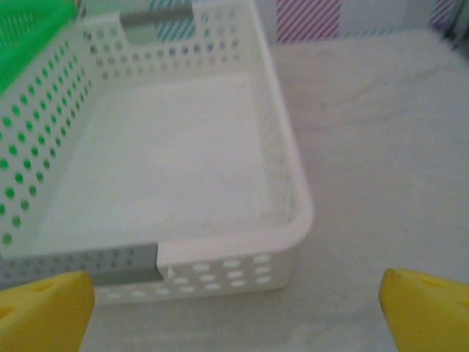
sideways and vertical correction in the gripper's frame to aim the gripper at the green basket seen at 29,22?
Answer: You'd move 0.252 m left and 0.088 m up.
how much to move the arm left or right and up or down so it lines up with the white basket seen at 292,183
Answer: Move 0.027 m right and 0.010 m up.
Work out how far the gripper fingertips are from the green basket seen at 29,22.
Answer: The gap is 0.426 m.
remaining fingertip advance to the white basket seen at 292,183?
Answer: I'd say 0.051 m.
